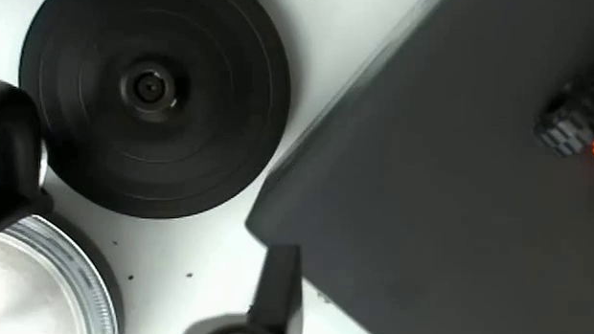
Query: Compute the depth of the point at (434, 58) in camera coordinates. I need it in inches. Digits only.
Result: 8.4
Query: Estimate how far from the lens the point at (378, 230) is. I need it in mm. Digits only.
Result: 217
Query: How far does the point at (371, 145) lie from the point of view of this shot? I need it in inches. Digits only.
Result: 8.5
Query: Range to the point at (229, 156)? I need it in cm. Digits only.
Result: 39.8
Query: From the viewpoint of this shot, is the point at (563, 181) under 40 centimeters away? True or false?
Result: true
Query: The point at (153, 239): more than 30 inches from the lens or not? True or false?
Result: false
